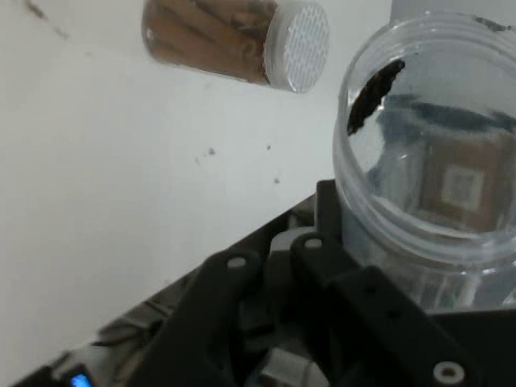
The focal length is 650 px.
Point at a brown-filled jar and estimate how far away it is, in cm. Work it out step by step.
Pixel: (254, 38)
Opposite edges: (143, 23), (326, 50)
Size in the image = √((326 - 143)² + (50 - 23)²) = 185 px
Actual size ≈ 13.3 cm
Depth = focal length · actual size / size in the image = 650 · 13.3 / 185 = 46.7 cm
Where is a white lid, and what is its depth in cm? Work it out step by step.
Pixel: (297, 38)
Opposite edges: (289, 89), (303, 2)
Size in the image = √((303 - 289)² + (89 - 2)²) = 88 px
Actual size ≈ 5.9 cm
Depth = focal length · actual size / size in the image = 650 · 5.9 / 88 = 43.6 cm
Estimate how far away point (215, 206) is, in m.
0.602
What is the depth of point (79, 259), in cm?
45.8
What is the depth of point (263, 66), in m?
0.434
